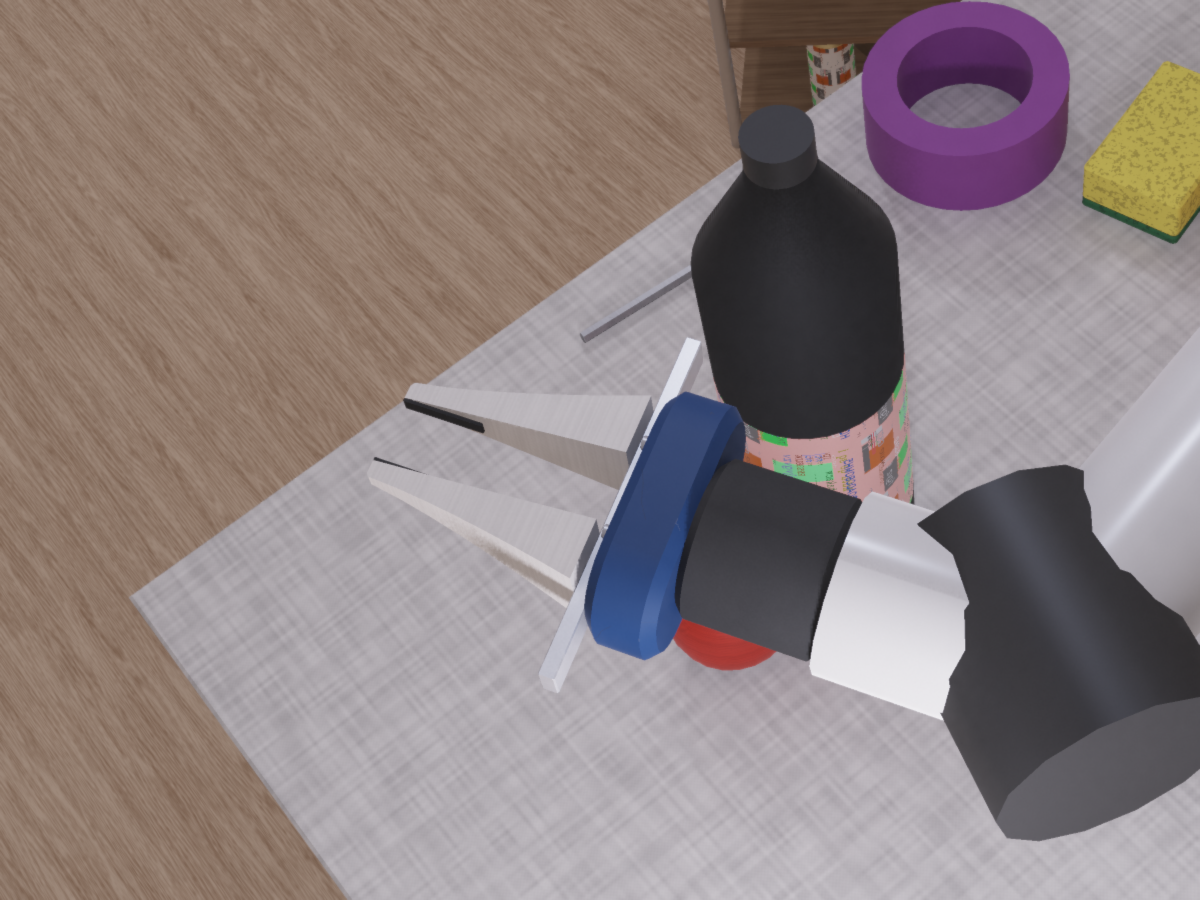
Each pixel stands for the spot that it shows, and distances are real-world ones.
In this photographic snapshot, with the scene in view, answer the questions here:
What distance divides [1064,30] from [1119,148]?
0.422 ft

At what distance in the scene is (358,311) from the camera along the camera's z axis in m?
2.337

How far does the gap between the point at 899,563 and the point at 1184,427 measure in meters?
0.099

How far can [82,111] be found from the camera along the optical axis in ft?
8.495

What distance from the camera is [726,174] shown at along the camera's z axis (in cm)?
117.8

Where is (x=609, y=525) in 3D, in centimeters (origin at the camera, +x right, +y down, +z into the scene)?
(0.3, 2.4, 64.1)

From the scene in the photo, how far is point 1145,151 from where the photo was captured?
1093 mm

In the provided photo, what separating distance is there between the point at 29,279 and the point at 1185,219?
5.590 ft

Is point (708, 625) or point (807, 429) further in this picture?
point (807, 429)

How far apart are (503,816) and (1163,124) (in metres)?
0.523

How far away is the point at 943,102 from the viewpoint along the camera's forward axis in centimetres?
117.9

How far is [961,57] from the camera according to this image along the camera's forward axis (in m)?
1.165

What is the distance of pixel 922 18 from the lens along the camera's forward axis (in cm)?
115.3

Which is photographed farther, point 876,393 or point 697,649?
point 697,649

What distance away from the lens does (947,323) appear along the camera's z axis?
1.096 meters

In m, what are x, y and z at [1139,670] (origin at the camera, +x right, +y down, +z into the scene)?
(0.158, 0.064, 0.581)

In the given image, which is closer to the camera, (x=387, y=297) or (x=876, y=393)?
(x=876, y=393)

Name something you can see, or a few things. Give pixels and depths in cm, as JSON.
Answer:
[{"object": "bottle", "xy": [806, 315], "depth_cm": 81.8}]
